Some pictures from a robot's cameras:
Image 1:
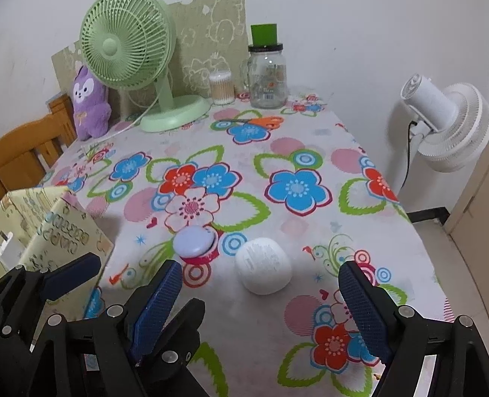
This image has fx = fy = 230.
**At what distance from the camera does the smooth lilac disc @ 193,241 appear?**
approx. 22.8 centimetres

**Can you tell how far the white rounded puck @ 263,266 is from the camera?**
approx. 18.7 centimetres

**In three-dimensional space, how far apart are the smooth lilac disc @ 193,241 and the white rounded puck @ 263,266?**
approx. 8.0 centimetres

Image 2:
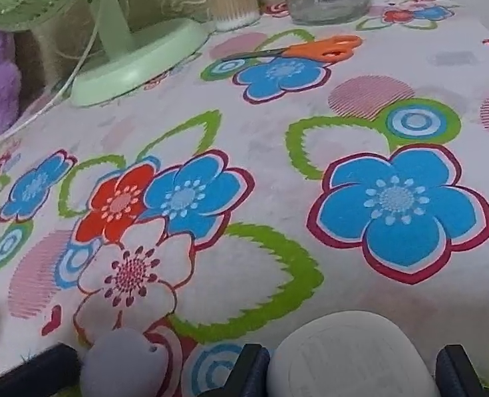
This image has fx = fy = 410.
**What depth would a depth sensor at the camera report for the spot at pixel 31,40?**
approx. 53.1 centimetres

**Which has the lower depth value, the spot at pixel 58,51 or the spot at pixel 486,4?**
the spot at pixel 486,4

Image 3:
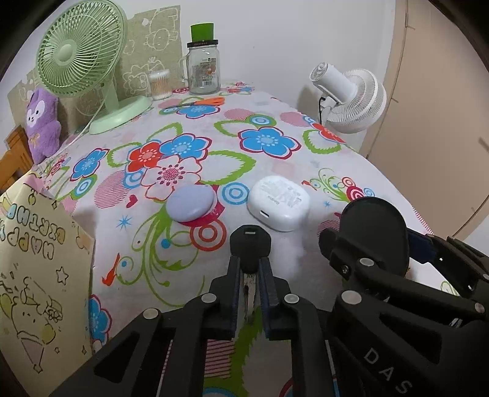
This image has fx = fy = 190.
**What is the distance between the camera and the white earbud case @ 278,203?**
approx. 14.3 centimetres

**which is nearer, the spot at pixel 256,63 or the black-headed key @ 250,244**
the black-headed key @ 250,244

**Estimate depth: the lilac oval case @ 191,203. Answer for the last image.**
approx. 15.6 centimetres

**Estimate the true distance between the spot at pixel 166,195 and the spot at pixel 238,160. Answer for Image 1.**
approx. 11.5 centimetres

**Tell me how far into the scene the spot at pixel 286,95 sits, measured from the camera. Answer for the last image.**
approx. 61.7 centimetres

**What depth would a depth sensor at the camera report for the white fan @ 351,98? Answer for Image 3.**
approx. 48.0 centimetres

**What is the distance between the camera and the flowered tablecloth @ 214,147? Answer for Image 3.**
approx. 22.5 centimetres

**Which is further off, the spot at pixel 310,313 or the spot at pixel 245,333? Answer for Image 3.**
the spot at pixel 245,333

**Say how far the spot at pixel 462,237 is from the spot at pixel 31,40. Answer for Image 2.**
approx. 62.7 centimetres

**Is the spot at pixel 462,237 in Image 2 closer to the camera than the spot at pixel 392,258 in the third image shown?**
no

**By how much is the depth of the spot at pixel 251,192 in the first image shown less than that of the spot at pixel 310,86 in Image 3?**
33.0 centimetres

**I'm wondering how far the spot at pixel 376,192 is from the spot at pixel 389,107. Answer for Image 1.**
approx. 52.7 centimetres

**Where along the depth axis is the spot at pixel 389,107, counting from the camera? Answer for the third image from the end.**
approx. 59.2 centimetres

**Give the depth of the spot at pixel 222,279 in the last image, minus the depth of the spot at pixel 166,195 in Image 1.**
-20.8 centimetres

